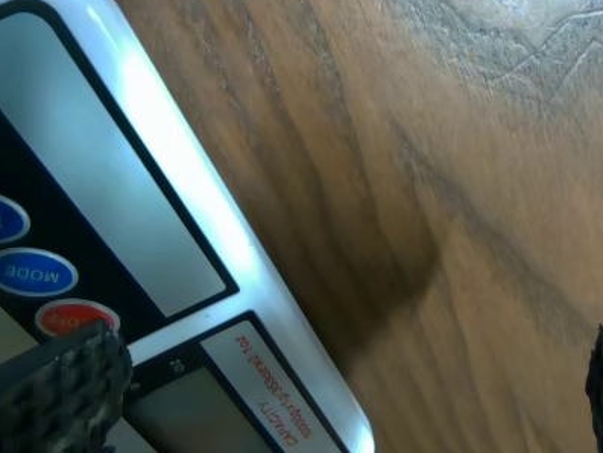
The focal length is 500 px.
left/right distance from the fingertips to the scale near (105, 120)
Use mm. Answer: 46 millimeters left
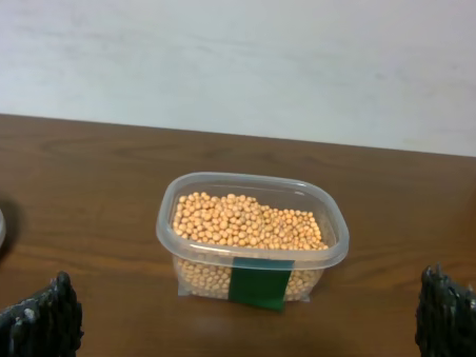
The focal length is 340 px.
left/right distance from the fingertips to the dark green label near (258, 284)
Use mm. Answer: 12 millimeters right
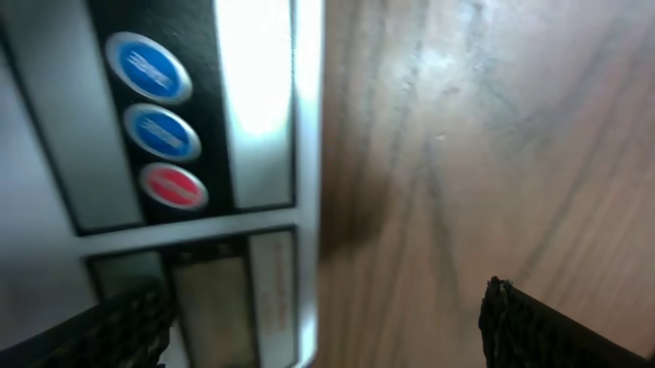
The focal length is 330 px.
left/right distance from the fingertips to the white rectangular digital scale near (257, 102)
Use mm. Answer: 17 millimeters left
